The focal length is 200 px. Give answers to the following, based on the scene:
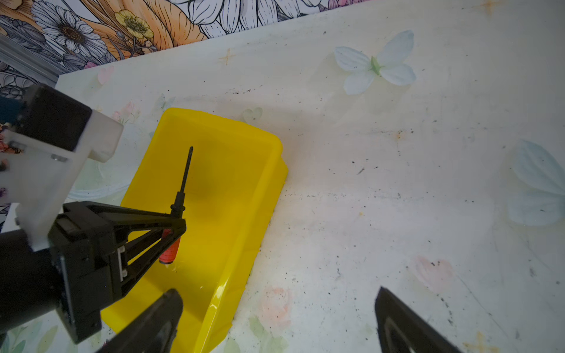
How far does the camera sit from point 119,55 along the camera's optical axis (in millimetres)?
483

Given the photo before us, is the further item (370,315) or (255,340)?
(255,340)

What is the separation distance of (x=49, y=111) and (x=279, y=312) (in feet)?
0.846

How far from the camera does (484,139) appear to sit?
8.43 inches

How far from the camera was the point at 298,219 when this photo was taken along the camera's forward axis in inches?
9.89

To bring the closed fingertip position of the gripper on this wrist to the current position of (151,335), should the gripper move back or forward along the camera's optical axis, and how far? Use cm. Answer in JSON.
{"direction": "back", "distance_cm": 2.1}

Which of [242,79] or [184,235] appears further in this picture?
[242,79]

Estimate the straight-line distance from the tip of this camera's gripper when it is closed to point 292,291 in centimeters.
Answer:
15.7

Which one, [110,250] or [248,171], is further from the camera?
[248,171]

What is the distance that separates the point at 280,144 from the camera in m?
0.204

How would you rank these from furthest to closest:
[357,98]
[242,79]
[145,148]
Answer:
[145,148]
[242,79]
[357,98]

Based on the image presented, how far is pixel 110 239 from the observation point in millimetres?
147

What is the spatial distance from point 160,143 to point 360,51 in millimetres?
300

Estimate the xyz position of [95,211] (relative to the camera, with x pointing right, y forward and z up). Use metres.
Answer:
(-0.157, 0.170, -0.021)

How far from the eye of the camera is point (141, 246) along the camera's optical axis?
19.4 centimetres

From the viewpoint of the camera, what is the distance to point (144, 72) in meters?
0.415

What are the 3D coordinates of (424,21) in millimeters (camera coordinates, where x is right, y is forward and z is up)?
(196, 265, 204)

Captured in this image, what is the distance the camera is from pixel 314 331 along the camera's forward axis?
0.718 feet

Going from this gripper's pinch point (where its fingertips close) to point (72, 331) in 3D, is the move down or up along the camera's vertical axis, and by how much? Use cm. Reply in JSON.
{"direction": "down", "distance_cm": 4.4}

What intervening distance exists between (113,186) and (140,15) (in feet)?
1.023

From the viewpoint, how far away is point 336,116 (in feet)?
0.883

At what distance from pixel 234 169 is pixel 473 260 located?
0.287m

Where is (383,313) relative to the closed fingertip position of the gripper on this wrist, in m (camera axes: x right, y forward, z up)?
(0.046, -0.010, -0.001)

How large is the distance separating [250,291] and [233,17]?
43.2 centimetres

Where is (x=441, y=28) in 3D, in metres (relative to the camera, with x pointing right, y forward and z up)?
(0.211, 0.256, 0.188)

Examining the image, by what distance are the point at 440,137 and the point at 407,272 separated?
0.484ft

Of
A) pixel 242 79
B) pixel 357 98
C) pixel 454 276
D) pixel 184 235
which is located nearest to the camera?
pixel 454 276
